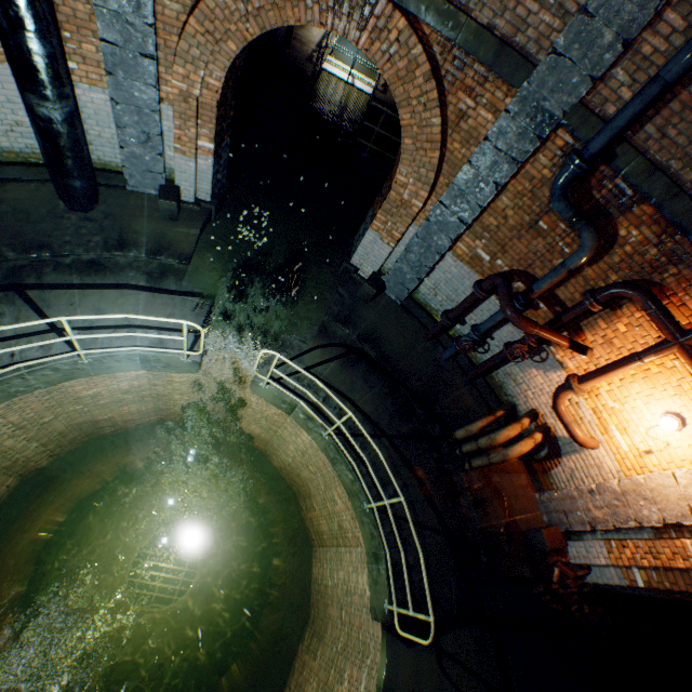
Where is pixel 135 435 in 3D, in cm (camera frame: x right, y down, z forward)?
(-622, 264, 1023)

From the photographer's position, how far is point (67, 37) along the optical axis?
15.4 feet

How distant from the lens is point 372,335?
762 cm

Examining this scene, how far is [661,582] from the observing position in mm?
5094

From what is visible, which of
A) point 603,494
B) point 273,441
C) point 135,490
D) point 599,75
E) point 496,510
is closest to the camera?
point 599,75

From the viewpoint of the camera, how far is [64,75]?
4621mm

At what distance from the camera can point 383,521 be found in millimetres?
5934

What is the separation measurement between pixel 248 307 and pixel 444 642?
6.88 meters

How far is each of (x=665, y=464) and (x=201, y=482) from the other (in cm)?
1499

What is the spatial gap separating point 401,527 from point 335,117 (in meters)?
12.7

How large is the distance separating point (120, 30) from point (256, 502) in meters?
14.9

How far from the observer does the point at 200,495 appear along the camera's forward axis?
14562 mm

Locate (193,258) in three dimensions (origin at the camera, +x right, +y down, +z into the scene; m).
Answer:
(-3.09, -1.76, 6.98)

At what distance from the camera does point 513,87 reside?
4668 millimetres

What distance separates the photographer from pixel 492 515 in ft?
21.7

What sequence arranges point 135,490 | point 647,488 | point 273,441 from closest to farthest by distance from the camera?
1. point 647,488
2. point 273,441
3. point 135,490

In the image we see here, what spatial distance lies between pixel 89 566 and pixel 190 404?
9.00m

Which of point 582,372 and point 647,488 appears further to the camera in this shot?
point 582,372

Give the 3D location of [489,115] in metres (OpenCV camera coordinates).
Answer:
(2.07, -3.33, 5.00)

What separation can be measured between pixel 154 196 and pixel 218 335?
302 centimetres

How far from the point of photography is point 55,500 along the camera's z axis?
1062cm

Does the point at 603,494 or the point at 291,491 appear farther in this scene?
the point at 291,491

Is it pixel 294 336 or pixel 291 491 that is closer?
pixel 294 336
